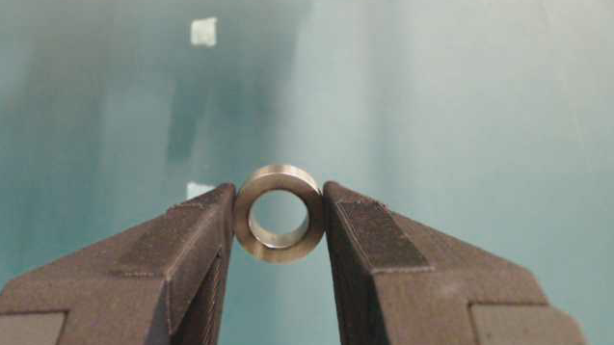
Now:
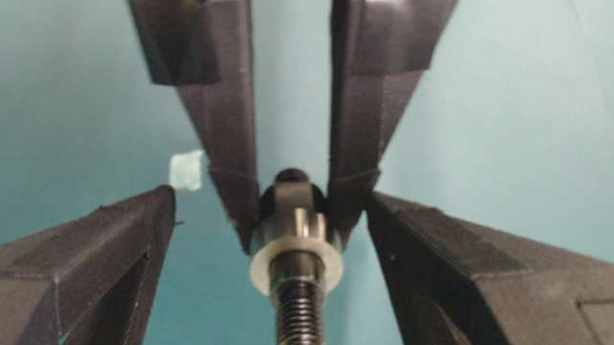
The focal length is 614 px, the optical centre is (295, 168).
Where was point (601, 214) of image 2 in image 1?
[536, 70]
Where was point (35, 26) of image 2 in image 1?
out of view
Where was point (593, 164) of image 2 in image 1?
[531, 34]
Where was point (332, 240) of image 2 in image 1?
moved
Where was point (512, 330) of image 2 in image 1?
on the gripper
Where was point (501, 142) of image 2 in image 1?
[456, 16]
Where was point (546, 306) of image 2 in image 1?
on the gripper
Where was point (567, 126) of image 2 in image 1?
[510, 6]
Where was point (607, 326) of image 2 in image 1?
on the gripper
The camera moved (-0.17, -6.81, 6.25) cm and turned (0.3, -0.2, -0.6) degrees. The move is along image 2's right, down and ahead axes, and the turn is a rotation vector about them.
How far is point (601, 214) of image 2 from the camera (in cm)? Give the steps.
Match in image 1: (536, 70)
Lens distortion: small
Without the rotation = (536, 70) rotated by (-0.3, 0.2, 0.6) degrees = (539, 76)
Disparity in y = 76 - 214 = -138 px
Pixels from centre = 76 - 168 = -92 px
Depth = (focal length * move down - pixels from centre * move ahead) / disparity = (614 * (-6.81) - (-92) * 6.25) / (-138) = (-4181.34 - (-575)) / (-138) = -3606.34 / (-138) = 26.1 cm
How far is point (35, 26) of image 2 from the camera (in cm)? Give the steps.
Match in image 1: out of view, so can't triangulate
Depth by eye: about 25.5 cm
